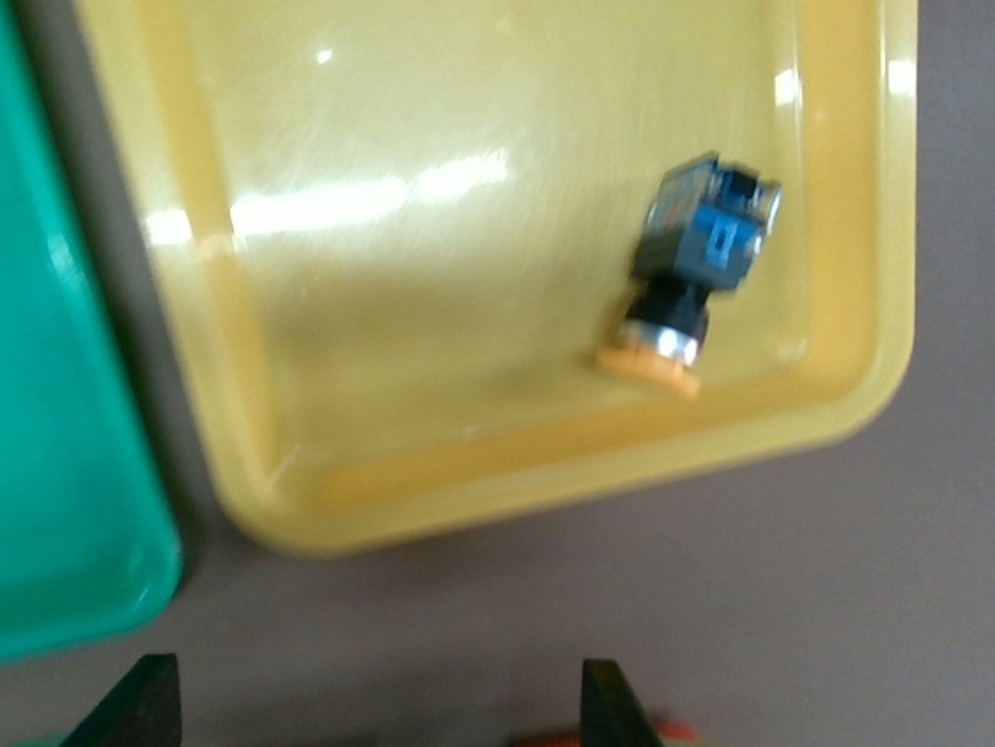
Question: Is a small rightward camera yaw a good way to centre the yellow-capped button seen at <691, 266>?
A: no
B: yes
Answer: B

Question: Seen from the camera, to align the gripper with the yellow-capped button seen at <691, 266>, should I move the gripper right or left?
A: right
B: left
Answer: A

